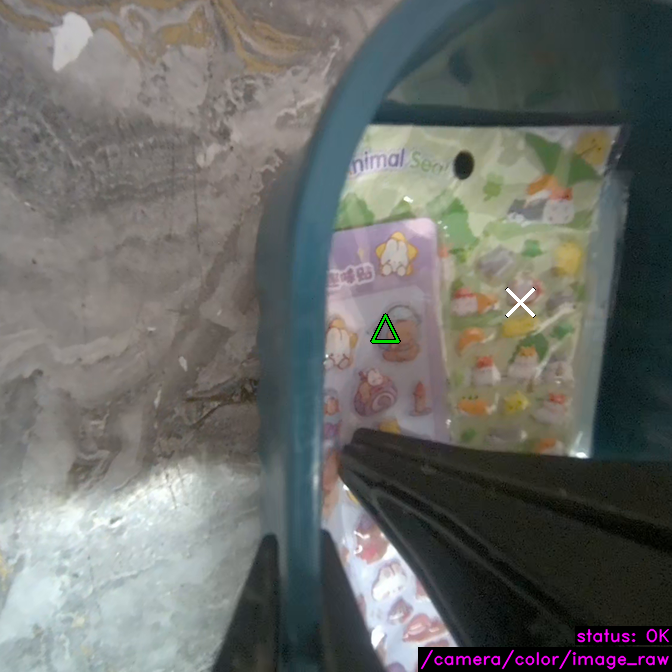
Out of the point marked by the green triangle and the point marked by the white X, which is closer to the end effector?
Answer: The point marked by the green triangle
